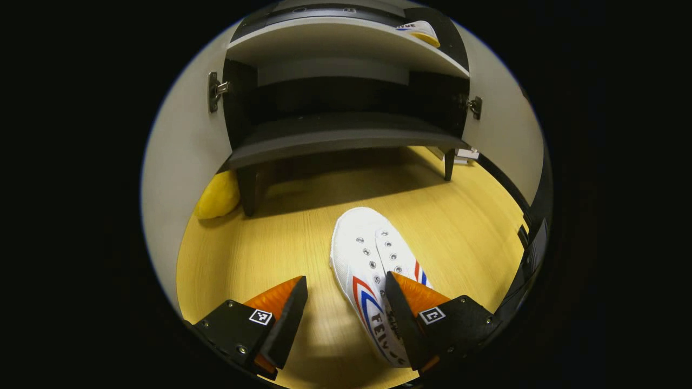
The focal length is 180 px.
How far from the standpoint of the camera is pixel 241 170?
215mm

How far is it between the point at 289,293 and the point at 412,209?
9.77 inches

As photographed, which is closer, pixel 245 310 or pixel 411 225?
pixel 245 310

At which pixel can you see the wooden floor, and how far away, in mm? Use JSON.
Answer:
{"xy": [459, 227], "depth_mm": 249}

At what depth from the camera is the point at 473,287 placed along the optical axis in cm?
16.0

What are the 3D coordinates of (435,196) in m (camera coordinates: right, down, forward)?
(0.182, 0.001, 0.314)

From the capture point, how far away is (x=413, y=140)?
23.8 centimetres

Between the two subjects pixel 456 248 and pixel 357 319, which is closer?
pixel 357 319

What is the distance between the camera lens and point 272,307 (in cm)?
8.7

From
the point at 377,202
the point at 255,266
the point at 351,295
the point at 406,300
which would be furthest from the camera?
the point at 377,202

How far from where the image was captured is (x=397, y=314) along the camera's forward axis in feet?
0.290

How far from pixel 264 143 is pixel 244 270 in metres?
0.205

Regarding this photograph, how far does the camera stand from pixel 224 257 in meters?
0.202

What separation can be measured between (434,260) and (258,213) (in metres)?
0.297

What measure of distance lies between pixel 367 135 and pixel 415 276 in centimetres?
21.2

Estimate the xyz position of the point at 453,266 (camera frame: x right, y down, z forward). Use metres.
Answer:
(0.155, 0.113, 0.193)

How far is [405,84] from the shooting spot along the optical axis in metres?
0.371

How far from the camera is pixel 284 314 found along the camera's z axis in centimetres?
7.8
